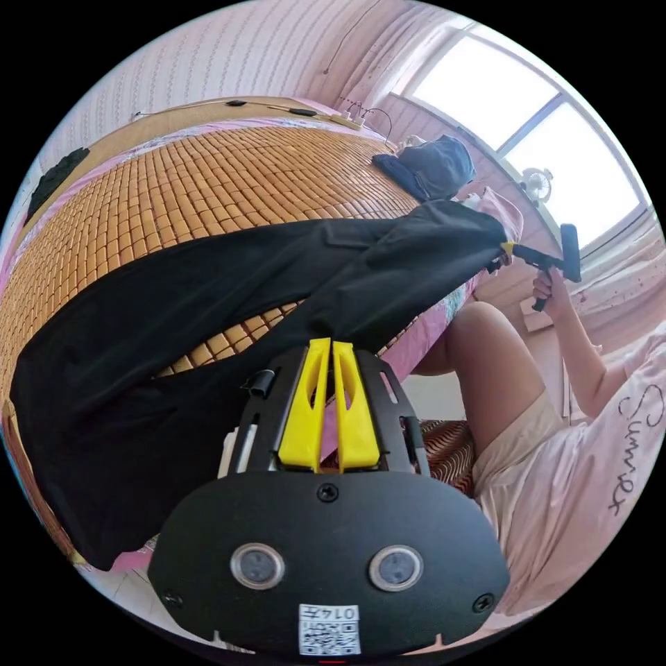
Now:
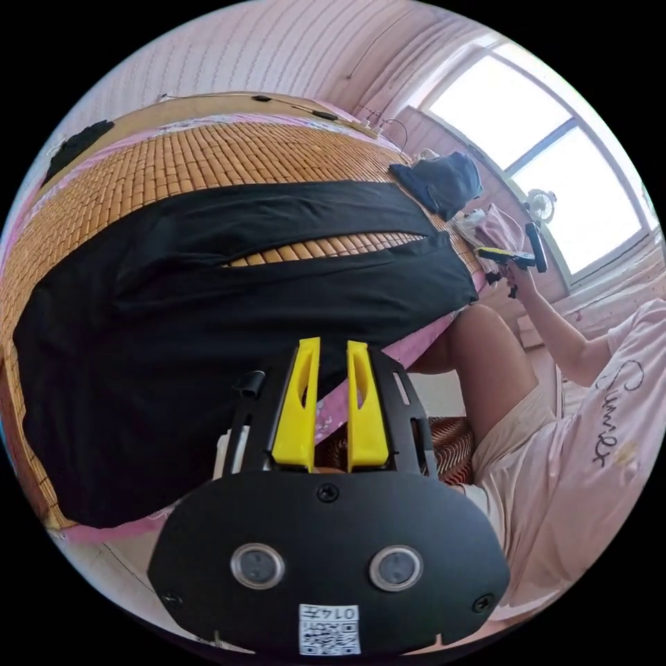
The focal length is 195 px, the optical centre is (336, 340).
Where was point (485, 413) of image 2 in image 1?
[487, 423]
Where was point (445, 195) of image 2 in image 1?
[435, 182]
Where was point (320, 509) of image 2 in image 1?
on the gripper
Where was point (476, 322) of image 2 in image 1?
[477, 323]
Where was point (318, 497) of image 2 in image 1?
on the gripper
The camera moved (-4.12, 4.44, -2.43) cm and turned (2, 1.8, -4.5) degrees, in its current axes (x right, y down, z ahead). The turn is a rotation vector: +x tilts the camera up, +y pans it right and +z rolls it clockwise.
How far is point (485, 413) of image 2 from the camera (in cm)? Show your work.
Match in image 1: (487, 423)
Lens distortion: too large to triangulate
Depth ≈ 34.2 cm
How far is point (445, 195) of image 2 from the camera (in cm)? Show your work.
Match in image 1: (435, 182)
Lens distortion: too large to triangulate
Depth ≈ 54.4 cm
